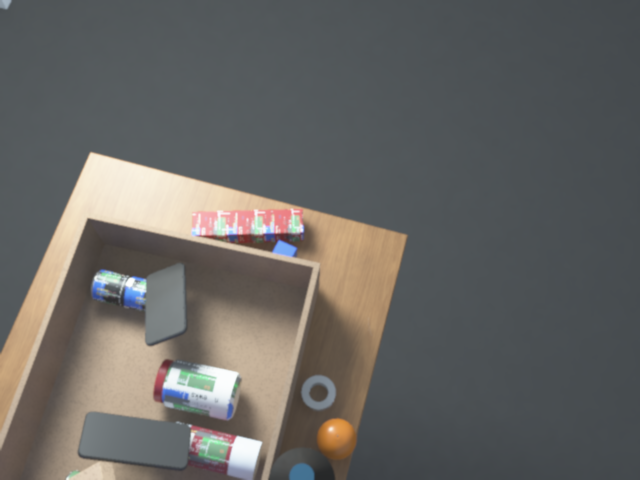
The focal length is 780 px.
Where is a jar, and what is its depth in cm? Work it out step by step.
Position in the image: (197, 388)
Endpoints: (156, 379), (238, 398)
Apparent size = sqrt((238 - 156)**2 + (398 - 379)**2) = 84 px
Real size ~ 13.2 cm
Depth = focal length * real size / apparent size = 780 * 13.2 / 84 = 122.6 cm
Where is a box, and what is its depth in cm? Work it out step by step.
Position in the image: (249, 225)
Endpoints: (192, 228), (302, 224)
Apparent size = sqrt((302 - 192)**2 + (228 - 224)**2) = 110 px
Real size ~ 19.3 cm
Depth = focal length * real size / apparent size = 780 * 19.3 / 110 = 136.9 cm
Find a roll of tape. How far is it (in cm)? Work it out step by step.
Position in the image: (324, 383)
Endpoints: (319, 375), (319, 410)
Apparent size = 410 - 375 = 35 px
Real size ~ 5.7 cm
Depth = focal length * real size / apparent size = 780 * 5.7 / 35 = 127.0 cm
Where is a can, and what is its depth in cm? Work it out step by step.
Position in the image: (119, 290)
Endpoints: (92, 283), (145, 295)
Apparent size = sqrt((145 - 92)**2 + (295 - 283)**2) = 54 px
Real size ~ 9.2 cm
Depth = focal length * real size / apparent size = 780 * 9.2 / 54 = 132.9 cm
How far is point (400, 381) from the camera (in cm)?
207.1
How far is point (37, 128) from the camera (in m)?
2.344
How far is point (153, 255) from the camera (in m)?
1.378
